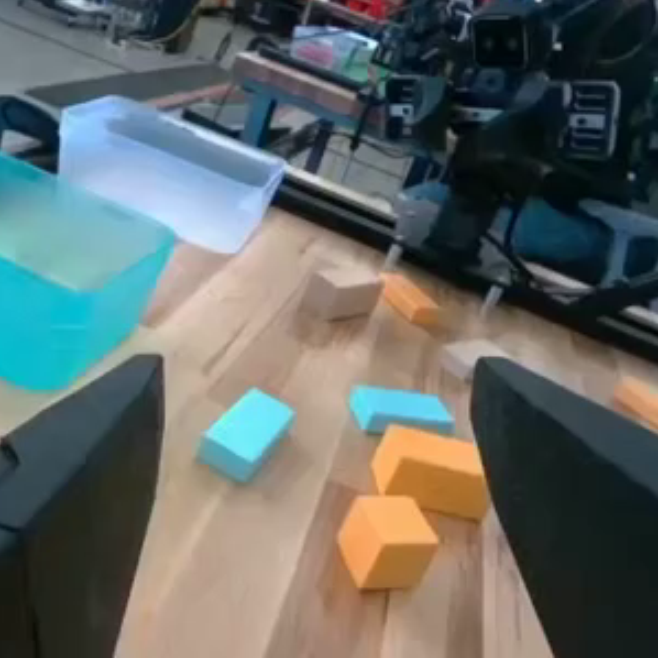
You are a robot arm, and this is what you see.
### Measure the width of the teal block at pixel (x=245, y=434) from the image.
about 3.1 cm

### Before I do anything, I need to know how wide the orange cube at pixel (x=386, y=538) is.
about 4.6 cm

